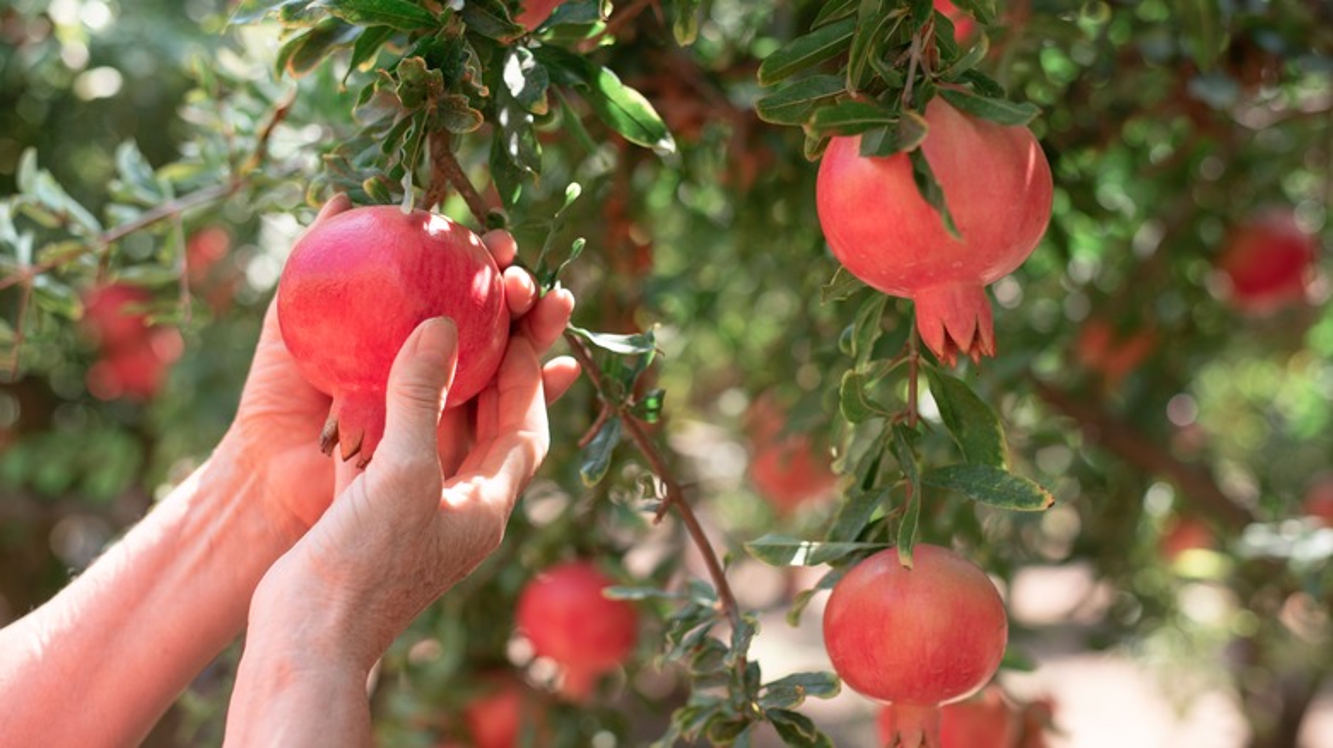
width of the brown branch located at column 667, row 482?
0.005m
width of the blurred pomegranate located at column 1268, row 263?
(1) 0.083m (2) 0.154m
(1) 0.083m
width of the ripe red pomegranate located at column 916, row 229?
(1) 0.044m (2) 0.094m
(2) 0.094m
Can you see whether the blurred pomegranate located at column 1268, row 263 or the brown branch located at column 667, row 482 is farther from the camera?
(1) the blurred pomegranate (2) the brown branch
(1) the blurred pomegranate
